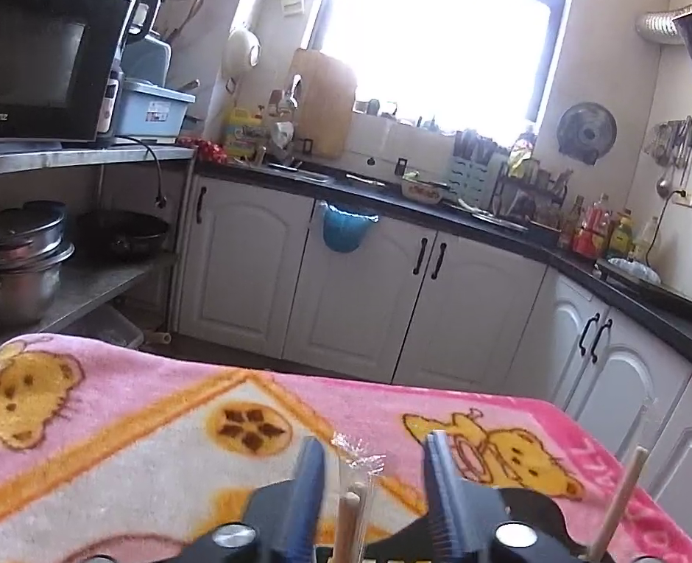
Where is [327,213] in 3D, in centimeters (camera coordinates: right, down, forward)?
(-5.6, -20.9, 138.4)

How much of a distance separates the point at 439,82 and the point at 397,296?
1.113 metres

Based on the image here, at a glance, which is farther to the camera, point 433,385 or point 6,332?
point 433,385

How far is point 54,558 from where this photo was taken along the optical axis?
0.225 metres

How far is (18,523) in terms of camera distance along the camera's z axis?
0.239m

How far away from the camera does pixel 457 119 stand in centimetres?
198.7

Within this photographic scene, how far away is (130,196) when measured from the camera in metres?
1.494

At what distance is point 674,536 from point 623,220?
64.73 inches

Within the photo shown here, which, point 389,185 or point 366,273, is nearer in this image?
point 366,273

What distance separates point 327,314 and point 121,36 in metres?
1.139

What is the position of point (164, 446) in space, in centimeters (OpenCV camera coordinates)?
(-17.2, 14.9, 38.0)

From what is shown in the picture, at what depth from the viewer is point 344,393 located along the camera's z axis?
55.7cm

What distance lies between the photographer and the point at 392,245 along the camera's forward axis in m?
1.492

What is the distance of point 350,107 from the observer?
1.927 metres

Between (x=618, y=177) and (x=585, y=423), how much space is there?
1.408m

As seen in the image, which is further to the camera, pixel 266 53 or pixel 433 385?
pixel 266 53

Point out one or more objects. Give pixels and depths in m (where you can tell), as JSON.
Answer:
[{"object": "clear wrapper", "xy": [349, 538]}, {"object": "pink bear blanket", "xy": [90, 464], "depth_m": 0.326}]

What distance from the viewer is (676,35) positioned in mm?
1428
